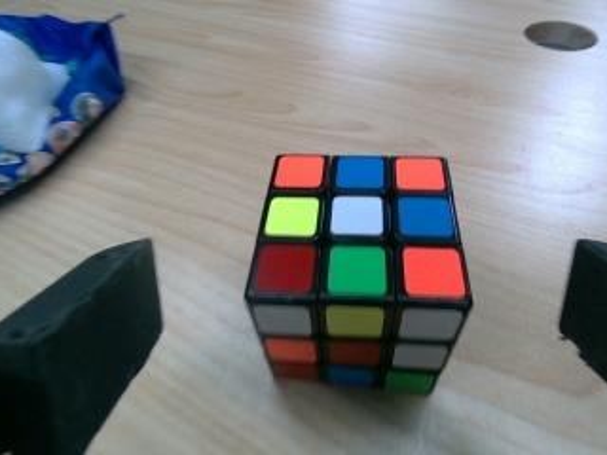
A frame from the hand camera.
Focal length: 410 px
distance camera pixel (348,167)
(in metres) 0.130 metres
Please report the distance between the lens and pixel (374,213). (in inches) 4.6 inches
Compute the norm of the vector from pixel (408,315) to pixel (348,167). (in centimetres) 5.1 centimetres
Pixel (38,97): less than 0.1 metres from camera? nope
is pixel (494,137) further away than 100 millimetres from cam yep
